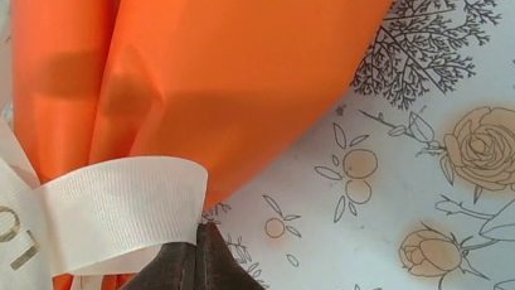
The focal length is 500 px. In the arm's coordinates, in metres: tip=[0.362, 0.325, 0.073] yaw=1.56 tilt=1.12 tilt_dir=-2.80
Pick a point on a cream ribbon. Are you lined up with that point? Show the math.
Cream ribbon: at (120, 214)
Spot straight below the gripper: (198, 231)
Error right in the picture ≈ -0.002 m
Error up in the picture ≈ 0.004 m
Picture right, in the arm's axes = (cos(yaw), sin(yaw)) = (cos(1.56), sin(1.56)) = (0.011, 1.000)
Picture up, in the arm's axes = (-sin(yaw), cos(yaw)) = (-1.000, 0.011)
Move = error right · picture right + error up · picture up = -0.002 · (0.011, 1.000) + 0.004 · (-1.000, 0.011) = (-0.004, -0.002) m
Goal = tip + move = (0.362, 0.325) + (-0.004, -0.002) = (0.358, 0.323) m
Distance to move = √((-0.004)² + (-0.002)²) = 0.004 m
Lined up (within 0.02 m)? 0.004 < 0.02, so yes
